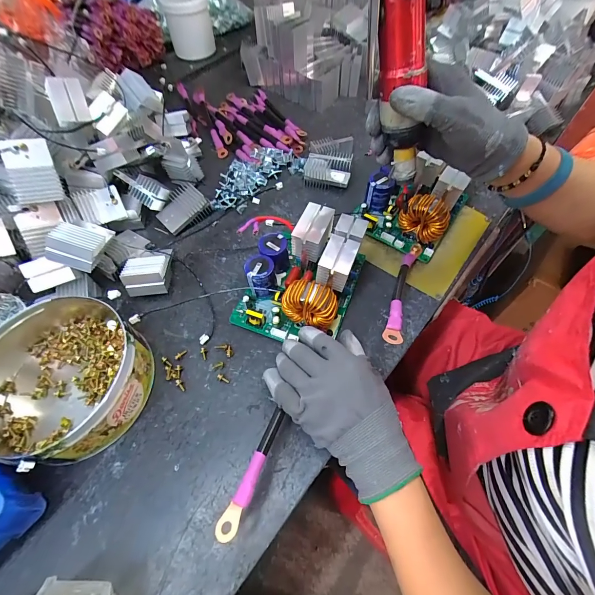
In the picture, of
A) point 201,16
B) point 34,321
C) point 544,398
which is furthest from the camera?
point 201,16

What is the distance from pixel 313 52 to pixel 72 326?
674mm

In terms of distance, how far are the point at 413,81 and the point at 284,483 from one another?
0.367 m

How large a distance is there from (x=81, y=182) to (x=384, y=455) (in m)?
0.490

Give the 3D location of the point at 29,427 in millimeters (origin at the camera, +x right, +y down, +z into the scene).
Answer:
(-264, 128, 317)

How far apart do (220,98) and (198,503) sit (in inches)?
32.14

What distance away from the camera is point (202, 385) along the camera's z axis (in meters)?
0.341

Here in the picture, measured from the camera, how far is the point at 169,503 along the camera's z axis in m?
0.286

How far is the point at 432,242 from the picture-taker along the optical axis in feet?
1.360

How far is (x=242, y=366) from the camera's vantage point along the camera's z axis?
1.147 ft

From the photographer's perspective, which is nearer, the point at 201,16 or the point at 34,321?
the point at 34,321

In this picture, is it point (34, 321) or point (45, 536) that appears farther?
point (34, 321)

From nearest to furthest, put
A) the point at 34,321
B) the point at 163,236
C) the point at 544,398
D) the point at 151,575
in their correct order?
the point at 544,398
the point at 151,575
the point at 34,321
the point at 163,236

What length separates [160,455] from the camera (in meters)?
0.305

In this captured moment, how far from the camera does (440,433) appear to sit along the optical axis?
42.9cm

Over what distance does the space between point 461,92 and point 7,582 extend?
55.5 cm

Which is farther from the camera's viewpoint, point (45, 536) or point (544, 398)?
point (45, 536)

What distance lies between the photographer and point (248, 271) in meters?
0.357

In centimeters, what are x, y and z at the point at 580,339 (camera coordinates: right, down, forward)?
(20.5, 3.1, 23.4)

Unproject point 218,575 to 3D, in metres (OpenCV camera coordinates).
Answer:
(-0.063, 0.223, 0.258)

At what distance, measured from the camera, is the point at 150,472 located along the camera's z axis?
0.299m

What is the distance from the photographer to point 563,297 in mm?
278

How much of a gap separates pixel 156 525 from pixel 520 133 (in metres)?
0.474
